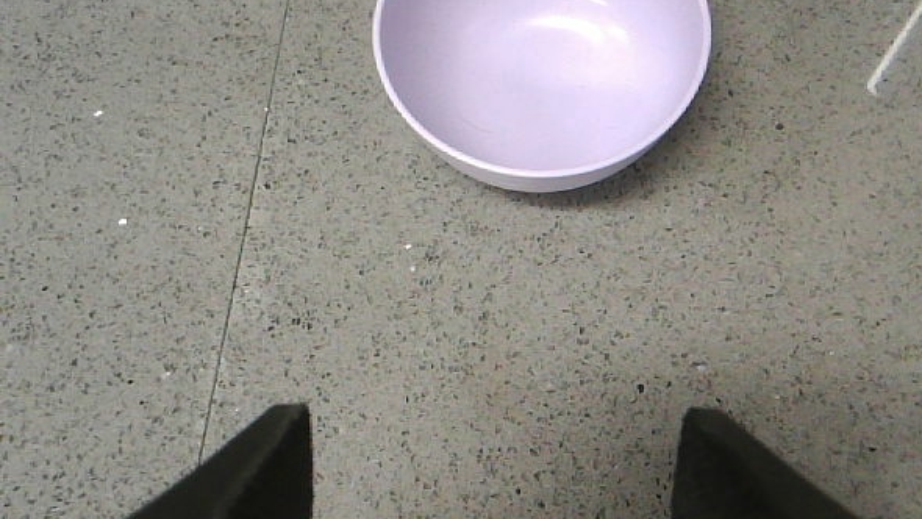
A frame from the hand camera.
quick check: the bowl at (543, 44) left or right of the tool tip
Answer: Right.
How much do I need to move up or down, in my own frame, to center the gripper on the bowl at (543, 44)?
Answer: Up by 3.9 centimetres.
If the end effector travels 40 centimetres straight along where it's pointed, does it stop short of the bowl at (543, 44)? True or false?
Answer: False.
